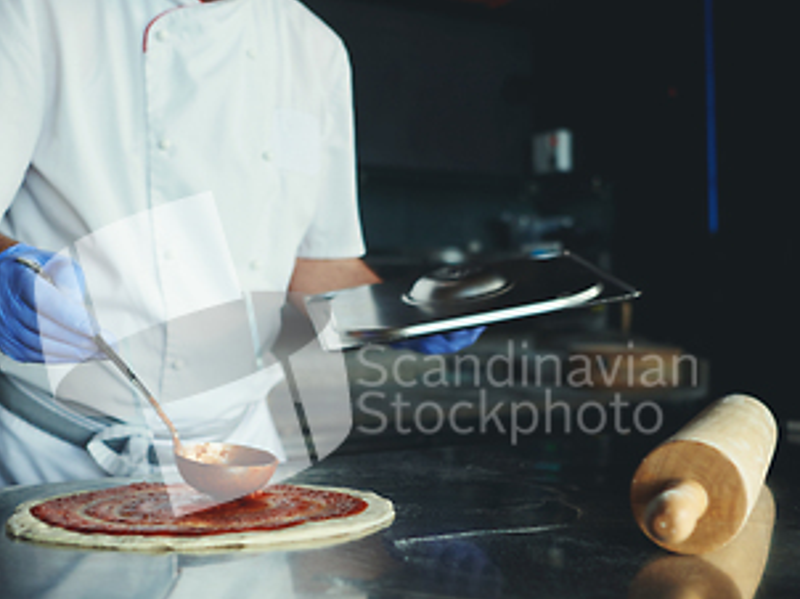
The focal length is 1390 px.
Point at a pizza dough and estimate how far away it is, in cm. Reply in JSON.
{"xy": [202, 542], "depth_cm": 101.3}
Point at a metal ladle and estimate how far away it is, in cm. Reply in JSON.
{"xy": [194, 457], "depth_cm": 118.5}
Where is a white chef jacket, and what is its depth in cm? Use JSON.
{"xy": [141, 141], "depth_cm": 150.6}
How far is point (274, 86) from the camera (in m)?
1.613
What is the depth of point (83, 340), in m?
1.196
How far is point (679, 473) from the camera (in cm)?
100.2
